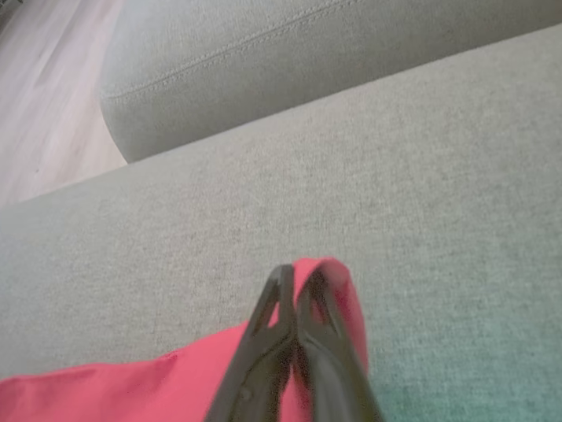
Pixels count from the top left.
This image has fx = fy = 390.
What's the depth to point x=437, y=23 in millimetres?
349 mm, roughly.

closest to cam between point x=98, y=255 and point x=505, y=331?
point x=505, y=331

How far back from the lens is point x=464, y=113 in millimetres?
It's about 187 mm away.

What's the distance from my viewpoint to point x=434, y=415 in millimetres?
114 mm from the camera.

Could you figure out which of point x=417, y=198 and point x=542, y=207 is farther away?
point x=417, y=198

